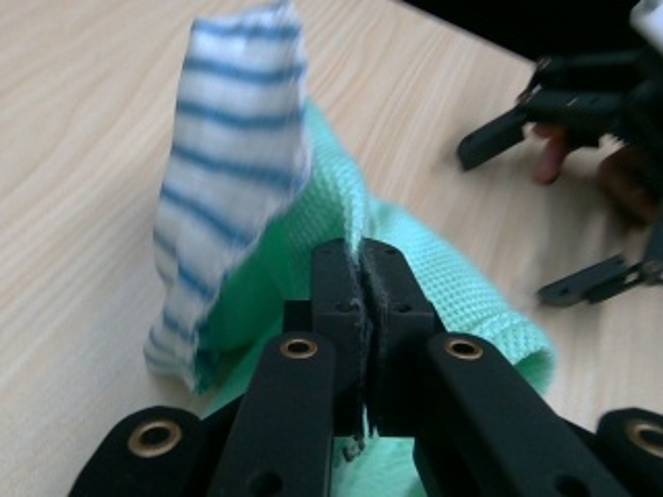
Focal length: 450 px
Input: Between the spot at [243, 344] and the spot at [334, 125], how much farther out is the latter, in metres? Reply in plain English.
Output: From the viewpoint, the spot at [334, 125] is farther than the spot at [243, 344] by approximately 0.101 metres.
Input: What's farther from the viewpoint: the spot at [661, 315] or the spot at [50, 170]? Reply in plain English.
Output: Comparing the spot at [50, 170] and the spot at [661, 315], the more distant object is the spot at [661, 315].
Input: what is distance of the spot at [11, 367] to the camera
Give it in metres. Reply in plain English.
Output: The spot at [11, 367] is at a depth of 0.161 metres.
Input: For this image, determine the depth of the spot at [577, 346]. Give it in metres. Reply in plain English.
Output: The camera sees the spot at [577, 346] at a depth of 0.228 metres.
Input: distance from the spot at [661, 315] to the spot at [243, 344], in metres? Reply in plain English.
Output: The spot at [243, 344] lies at a distance from the spot at [661, 315] of about 0.230 metres.
